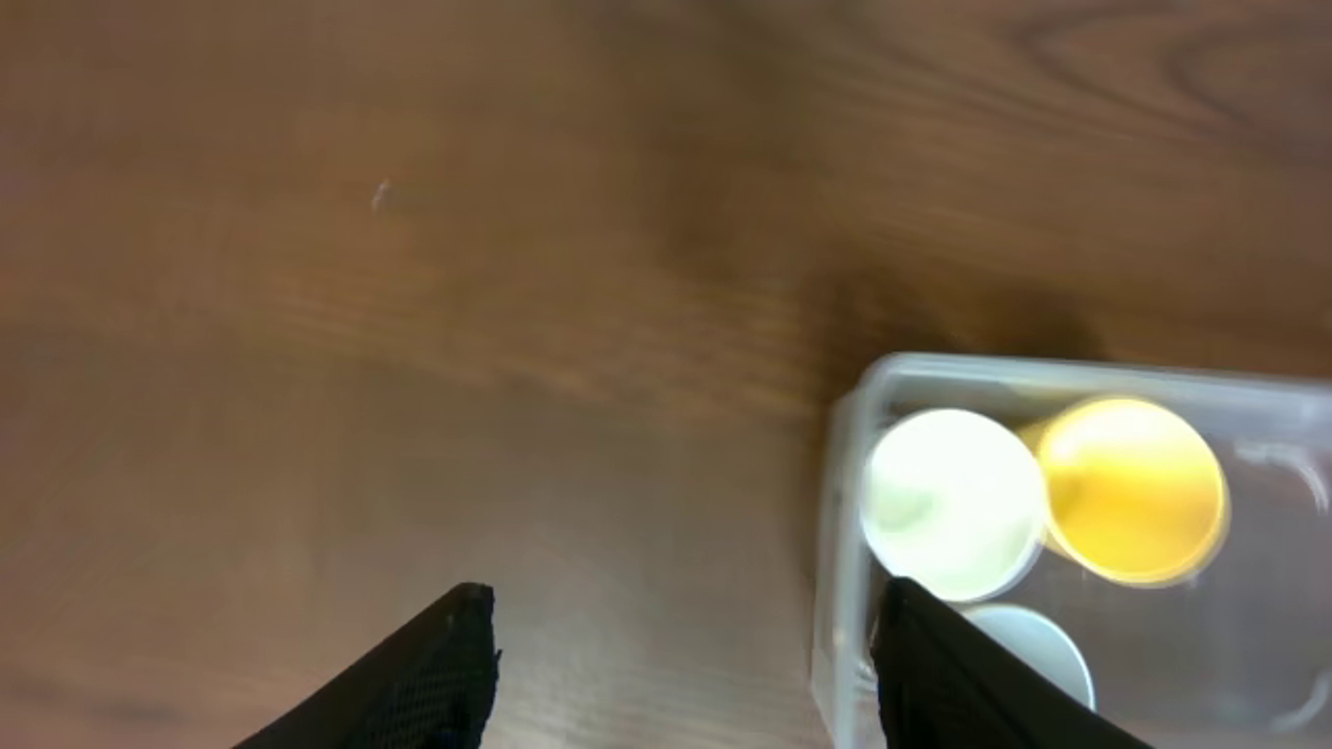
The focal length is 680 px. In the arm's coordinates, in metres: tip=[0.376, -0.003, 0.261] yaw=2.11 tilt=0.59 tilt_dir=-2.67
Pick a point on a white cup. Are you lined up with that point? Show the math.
White cup: at (954, 510)
Going straight down, the gripper lands at: (646, 504)
Gap right in the image ≈ 0.128 m
Gap up in the image ≈ 0.002 m
Image right, in the arm's axes = (cos(yaw), sin(yaw)) = (cos(2.11), sin(2.11)) = (-0.513, 0.858)
Image up, in the arm's axes = (-sin(yaw), cos(yaw)) = (-0.858, -0.513)
Move = gap right × image right + gap up × image up = 0.128 × (-0.513, 0.858) + 0.002 × (-0.858, -0.513) = (-0.067, 0.109) m
New position = tip + move = (0.376, -0.003) + (-0.067, 0.109) = (0.309, 0.106) m
Length of the move = √((-0.067)² + 0.109²) = 0.128 m
Lined up (within 0.02 m)? 0.128 ≥ 0.02, so no
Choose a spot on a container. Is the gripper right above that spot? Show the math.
Container: at (1204, 648)
Going straight down, the gripper lands at: (646, 504)
Gap right in the image ≈ 0.305 m
Gap up in the image ≈ -0.076 m
Image right, in the arm's axes = (cos(yaw), sin(yaw)) = (cos(2.11), sin(2.11)) = (-0.513, 0.858)
Image up, in the arm's axes = (-sin(yaw), cos(yaw)) = (-0.858, -0.513)
Move = gap right × image right + gap up × image up = 0.305 × (-0.513, 0.858) + (-0.076) × (-0.858, -0.513) = (-0.091, 0.301) m
New position = tip + move = (0.376, -0.003) + (-0.091, 0.301) = (0.285, 0.298) m
Length of the move = √((-0.091)² + 0.301²) = 0.314 m
Lined up (within 0.02 m)? 0.314 ≥ 0.02, so no
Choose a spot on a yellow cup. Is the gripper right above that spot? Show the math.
Yellow cup: at (1139, 506)
Going straight down, the gripper lands at: (646, 504)
Gap right in the image ≈ 0.213 m
Gap up in the image ≈ 0.004 m
Image right, in the arm's axes = (cos(yaw), sin(yaw)) = (cos(2.11), sin(2.11)) = (-0.513, 0.858)
Image up, in the arm's axes = (-sin(yaw), cos(yaw)) = (-0.858, -0.513)
Move = gap right × image right + gap up × image up = 0.213 × (-0.513, 0.858) + 0.004 × (-0.858, -0.513) = (-0.113, 0.181) m
New position = tip + move = (0.376, -0.003) + (-0.113, 0.181) = (0.263, 0.178) m
Length of the move = √((-0.113)² + 0.181²) = 0.213 m
Lined up (within 0.02 m)? 0.213 ≥ 0.02, so no
